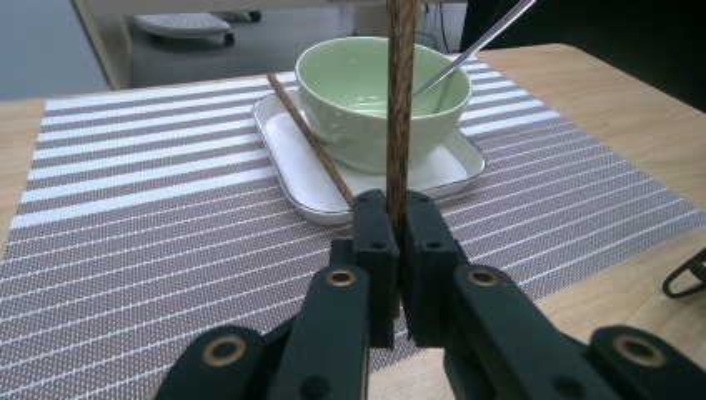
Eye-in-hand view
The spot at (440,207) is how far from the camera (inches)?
Maybe 10.0 inches.
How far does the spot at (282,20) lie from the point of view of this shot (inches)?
Roughly 79.6 inches from the viewpoint.
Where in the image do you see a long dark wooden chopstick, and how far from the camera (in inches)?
(400,100), 3.3 inches
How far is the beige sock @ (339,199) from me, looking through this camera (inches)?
This image doesn't seem to have a beige sock in it.
